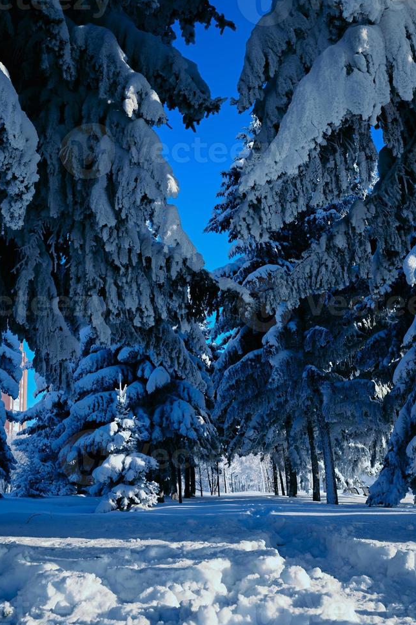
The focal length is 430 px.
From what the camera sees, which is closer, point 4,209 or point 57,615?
point 57,615

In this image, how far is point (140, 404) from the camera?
17068 millimetres

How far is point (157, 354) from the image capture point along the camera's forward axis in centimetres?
657

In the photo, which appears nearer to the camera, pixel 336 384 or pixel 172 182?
pixel 172 182

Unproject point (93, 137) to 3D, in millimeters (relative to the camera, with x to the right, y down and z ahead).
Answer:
(-1270, -1945, 4820)

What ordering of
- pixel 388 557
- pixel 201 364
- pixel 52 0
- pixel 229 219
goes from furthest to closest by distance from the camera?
pixel 201 364
pixel 229 219
pixel 52 0
pixel 388 557

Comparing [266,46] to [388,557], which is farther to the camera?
[266,46]

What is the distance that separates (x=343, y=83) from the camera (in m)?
3.44

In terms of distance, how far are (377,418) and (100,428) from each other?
9084 millimetres

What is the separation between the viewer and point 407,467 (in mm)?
8184

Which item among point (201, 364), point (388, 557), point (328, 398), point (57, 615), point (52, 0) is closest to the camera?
point (57, 615)

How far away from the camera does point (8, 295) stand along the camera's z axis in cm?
567

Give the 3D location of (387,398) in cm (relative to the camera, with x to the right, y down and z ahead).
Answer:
(510, 246, 1230)

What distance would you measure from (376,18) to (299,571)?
158 inches

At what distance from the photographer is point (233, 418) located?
659 inches

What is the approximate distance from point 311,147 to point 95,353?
1552 centimetres

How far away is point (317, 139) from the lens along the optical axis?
3658 millimetres

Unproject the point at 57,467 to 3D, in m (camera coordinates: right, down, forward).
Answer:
(-8.05, 8.29, 23.05)

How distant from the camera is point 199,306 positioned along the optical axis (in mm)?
5926

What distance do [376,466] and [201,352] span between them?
33284 mm

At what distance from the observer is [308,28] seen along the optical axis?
167 inches

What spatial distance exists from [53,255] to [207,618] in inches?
190

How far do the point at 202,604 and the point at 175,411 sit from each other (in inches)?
557
